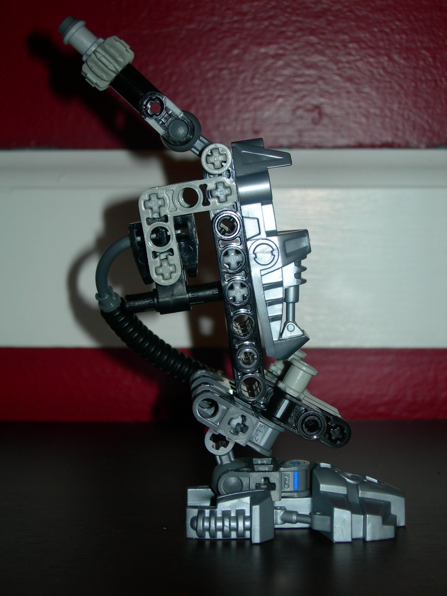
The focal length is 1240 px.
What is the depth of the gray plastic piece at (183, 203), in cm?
29.5
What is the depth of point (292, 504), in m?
0.297
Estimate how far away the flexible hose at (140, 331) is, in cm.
31.3
